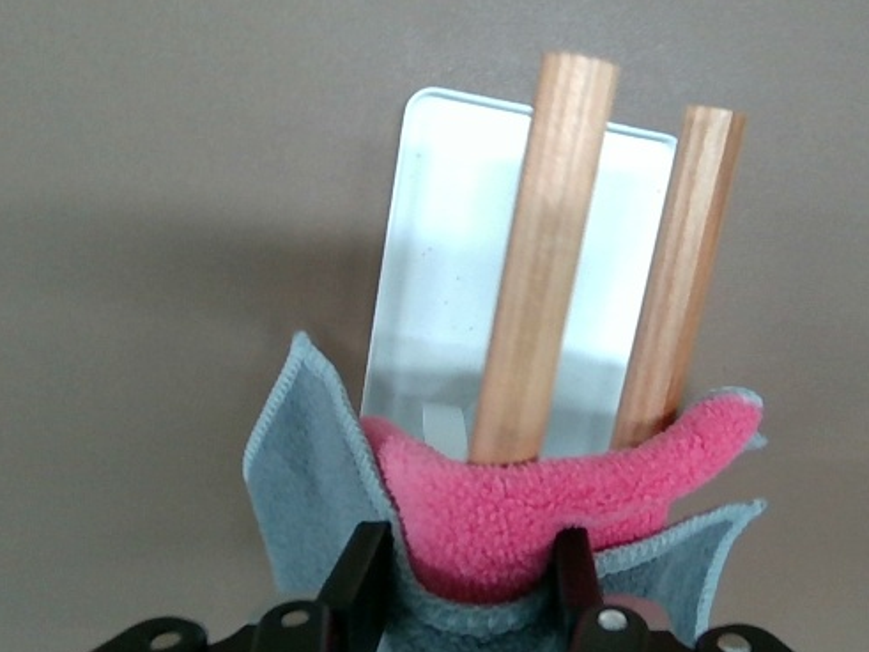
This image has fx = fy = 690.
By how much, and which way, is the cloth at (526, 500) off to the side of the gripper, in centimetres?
Looks like 1.3 cm right.
